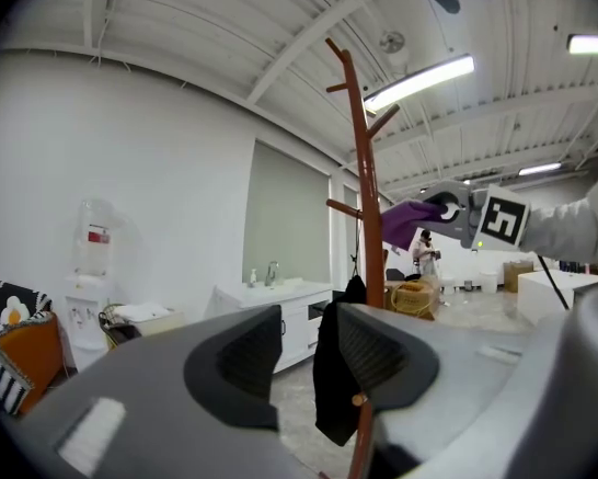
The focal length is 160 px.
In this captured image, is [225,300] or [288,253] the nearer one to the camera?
[225,300]

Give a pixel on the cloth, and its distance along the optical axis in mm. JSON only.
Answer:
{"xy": [407, 223], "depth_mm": 262}

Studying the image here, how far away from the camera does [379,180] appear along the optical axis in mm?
3377

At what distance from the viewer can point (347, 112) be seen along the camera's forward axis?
1.65 metres

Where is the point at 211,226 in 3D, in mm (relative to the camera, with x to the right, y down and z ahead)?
(-755, -105, 1352)

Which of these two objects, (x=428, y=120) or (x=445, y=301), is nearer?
(x=428, y=120)

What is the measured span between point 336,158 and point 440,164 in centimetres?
221.6

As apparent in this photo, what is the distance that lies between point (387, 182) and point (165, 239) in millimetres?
4102

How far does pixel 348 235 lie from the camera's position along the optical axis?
2882 millimetres

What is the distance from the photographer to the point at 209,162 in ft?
4.41

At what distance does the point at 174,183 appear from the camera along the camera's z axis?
3.763 feet

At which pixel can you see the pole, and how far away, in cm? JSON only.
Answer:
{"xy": [370, 223], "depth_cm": 26.4}

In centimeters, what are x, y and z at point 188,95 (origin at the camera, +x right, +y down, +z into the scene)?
(-114.0, -139.7, 114.5)

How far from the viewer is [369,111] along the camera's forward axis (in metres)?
0.34

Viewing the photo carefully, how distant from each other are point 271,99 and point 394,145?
70.09 inches

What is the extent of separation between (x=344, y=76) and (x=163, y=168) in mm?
1883

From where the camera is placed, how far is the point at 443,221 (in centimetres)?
21.6

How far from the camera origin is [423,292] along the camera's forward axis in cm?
209.5
